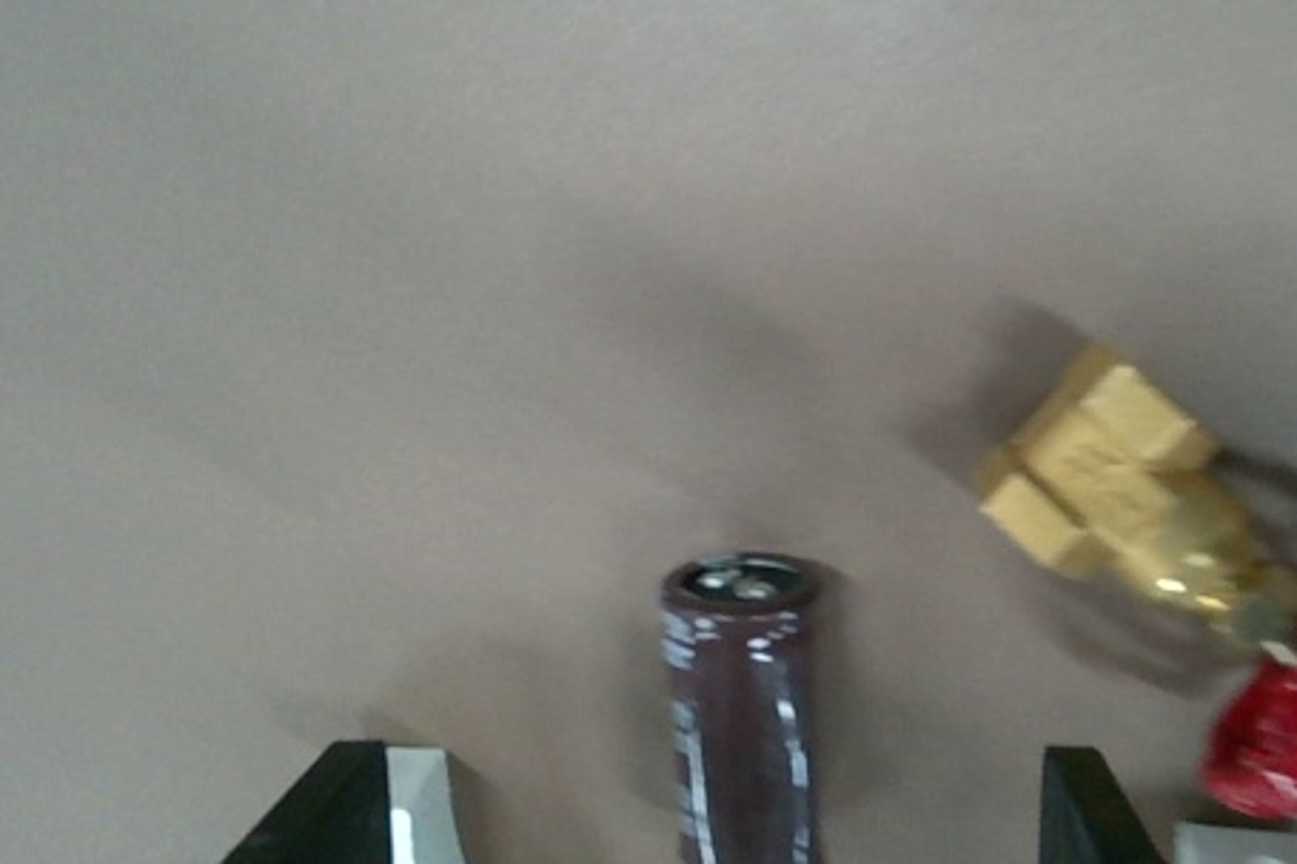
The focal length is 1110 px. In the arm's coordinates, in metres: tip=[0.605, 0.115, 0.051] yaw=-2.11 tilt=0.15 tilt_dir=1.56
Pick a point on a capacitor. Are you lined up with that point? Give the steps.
Capacitor: at (745, 737)
Where the gripper would land: (749, 711)
Offset right in the image ~ -0.001 m
Offset up in the image ~ -0.005 m
Image right, in the arm's axes = (cos(yaw), sin(yaw)) = (cos(-2.11), sin(-2.11)) = (-0.513, -0.858)
Image up, in the arm's axes = (-sin(yaw), cos(yaw)) = (0.858, -0.513)
Move = offset right * image right + offset up * image up = -0.001 * (-0.513, -0.858) + (-0.005) * (0.858, -0.513) = (-0.004, 0.003) m
Target = tip + move = (0.605, 0.115) + (-0.004, 0.003) = (0.601, 0.118) m
Length of the move = sqrt((-0.004)**2 + 0.003**2) = 0.005 m
Lined up (within 0.02 m)? 0.005 < 0.02, so yes
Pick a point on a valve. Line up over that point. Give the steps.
Valve: at (1204, 548)
Where the gripper would land: (749, 711)
Offset right in the image ~ 0.076 m
Offset up in the image ~ 0.033 m
Image right, in the arm's axes = (cos(yaw), sin(yaw)) = (cos(-2.11), sin(-2.11)) = (-0.513, -0.858)
Image up, in the arm's axes = (-sin(yaw), cos(yaw)) = (0.858, -0.513)
Move = offset right * image right + offset up * image up = 0.076 * (-0.513, -0.858) + 0.033 * (0.858, -0.513) = (-0.011, -0.082) m
Target = tip + move = (0.605, 0.115) + (-0.011, -0.082) = (0.594, 0.033) m
Length of the move = sqrt((-0.011)**2 + (-0.082)**2) = 0.083 m
Lined up already (within 0.02 m)? 0.083 >= 0.02, so no
